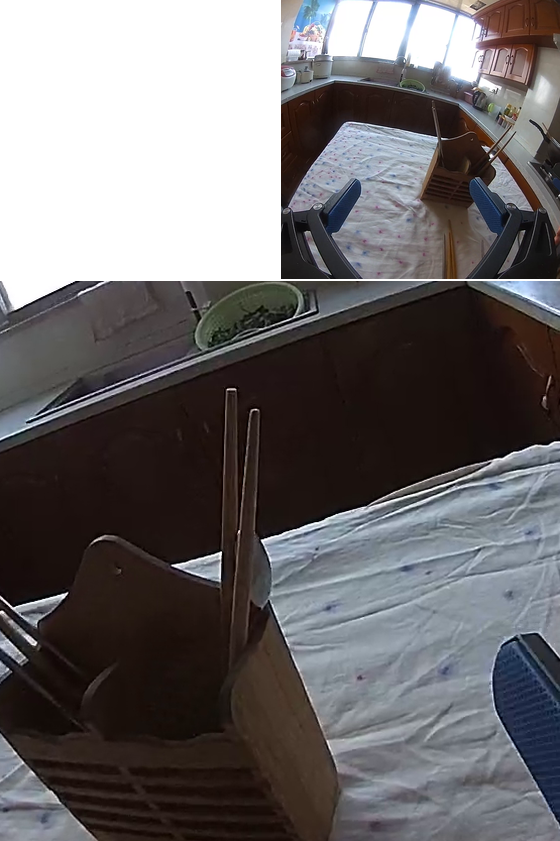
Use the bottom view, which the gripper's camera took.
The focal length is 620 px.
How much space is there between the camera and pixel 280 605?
1.740 ft

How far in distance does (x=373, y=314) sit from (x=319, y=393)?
0.724 feet

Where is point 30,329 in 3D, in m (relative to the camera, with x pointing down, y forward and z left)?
(-0.764, 1.869, 0.844)

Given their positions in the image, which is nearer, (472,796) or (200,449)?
(472,796)

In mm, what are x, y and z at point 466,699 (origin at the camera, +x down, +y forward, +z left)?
(89, 371, -116)

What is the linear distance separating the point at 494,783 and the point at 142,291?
1.826 meters

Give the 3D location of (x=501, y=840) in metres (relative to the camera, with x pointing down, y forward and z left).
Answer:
(0.146, 0.281, -0.112)

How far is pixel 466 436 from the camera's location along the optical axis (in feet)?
4.608

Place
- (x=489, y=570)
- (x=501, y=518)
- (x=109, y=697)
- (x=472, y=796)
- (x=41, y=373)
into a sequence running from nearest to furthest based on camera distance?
(x=109, y=697)
(x=472, y=796)
(x=489, y=570)
(x=501, y=518)
(x=41, y=373)

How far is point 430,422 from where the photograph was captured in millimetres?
1394

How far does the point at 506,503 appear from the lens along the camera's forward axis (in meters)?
0.523

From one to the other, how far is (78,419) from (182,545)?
1.377 feet

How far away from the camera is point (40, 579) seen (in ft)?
5.551

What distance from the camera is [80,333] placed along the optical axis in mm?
1859

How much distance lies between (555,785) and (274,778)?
0.196 m

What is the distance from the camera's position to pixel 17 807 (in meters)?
0.408

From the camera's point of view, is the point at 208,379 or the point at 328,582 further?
the point at 208,379

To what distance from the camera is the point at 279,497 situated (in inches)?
59.94

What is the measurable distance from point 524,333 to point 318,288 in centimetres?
83.7

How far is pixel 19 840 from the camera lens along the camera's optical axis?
37.8 centimetres

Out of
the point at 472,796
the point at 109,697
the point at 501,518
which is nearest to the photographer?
the point at 109,697

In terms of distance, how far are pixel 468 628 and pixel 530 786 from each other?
144 millimetres

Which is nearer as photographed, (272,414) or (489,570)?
(489,570)
